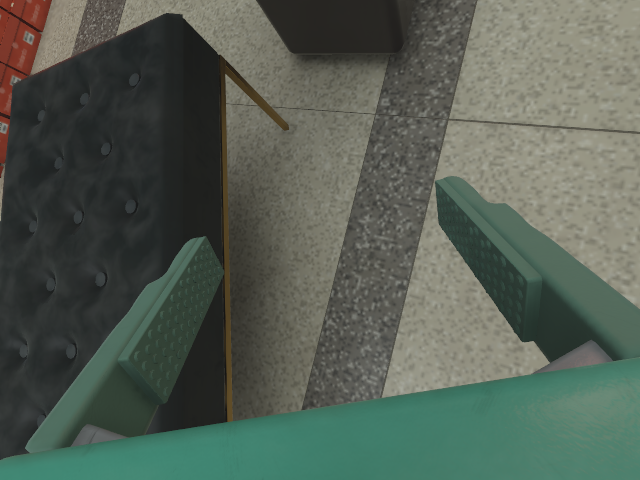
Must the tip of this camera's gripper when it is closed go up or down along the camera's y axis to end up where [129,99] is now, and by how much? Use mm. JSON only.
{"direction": "up", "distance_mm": 226}

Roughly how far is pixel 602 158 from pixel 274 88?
2.721ft

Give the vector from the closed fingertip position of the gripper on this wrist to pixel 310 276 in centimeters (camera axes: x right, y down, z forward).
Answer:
(-2.6, 10.1, 69.2)

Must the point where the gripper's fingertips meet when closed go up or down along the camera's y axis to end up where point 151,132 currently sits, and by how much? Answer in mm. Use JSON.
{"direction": "up", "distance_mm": 161}

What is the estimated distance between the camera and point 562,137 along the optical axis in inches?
26.58

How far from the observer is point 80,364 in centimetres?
48.4

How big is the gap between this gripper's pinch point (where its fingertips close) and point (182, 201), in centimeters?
40.6

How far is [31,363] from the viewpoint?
524 mm

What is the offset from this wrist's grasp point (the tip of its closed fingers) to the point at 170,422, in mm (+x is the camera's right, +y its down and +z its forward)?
(-204, 253, 284)

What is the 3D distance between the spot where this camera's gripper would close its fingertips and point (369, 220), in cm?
66.8

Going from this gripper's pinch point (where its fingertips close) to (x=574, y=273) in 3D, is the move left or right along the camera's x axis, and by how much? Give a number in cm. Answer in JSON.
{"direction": "right", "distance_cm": 5.7}

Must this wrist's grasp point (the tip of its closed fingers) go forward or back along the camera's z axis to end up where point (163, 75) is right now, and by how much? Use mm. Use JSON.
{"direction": "forward", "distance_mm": 356}

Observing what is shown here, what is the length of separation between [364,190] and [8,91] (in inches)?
65.53

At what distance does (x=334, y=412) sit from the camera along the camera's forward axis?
46mm

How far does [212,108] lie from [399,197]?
462 millimetres

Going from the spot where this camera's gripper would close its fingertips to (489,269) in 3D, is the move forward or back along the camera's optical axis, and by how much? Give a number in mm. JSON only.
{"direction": "back", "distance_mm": 51}

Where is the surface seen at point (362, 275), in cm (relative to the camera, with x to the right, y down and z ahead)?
(10.6, 8.9, 79.0)

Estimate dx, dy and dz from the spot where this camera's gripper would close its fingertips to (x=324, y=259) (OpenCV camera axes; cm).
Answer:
(1.1, 5.6, 68.4)

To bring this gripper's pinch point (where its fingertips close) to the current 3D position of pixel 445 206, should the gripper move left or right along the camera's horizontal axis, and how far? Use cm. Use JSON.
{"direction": "right", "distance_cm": 5.0}

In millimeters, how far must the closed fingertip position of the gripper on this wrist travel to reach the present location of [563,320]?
96
